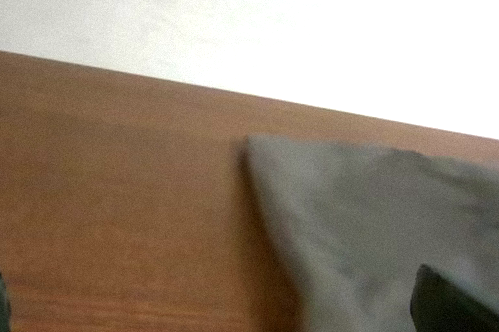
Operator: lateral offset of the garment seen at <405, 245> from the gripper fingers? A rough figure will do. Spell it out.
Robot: Right: eighteen centimetres.
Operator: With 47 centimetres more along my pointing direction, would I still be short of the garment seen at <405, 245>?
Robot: No.
